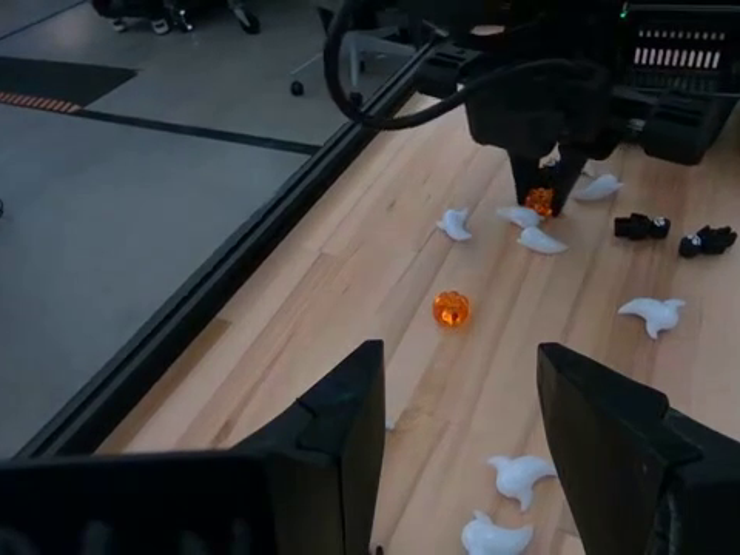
From the current fingertip position, the white ghost @ x=524, y=469 is reached by moving 0.031 metres to the right, 0.109 metres down and 0.096 metres forward.
The distance between the lens and the orange ball @ x=450, y=307 is 0.304 metres.
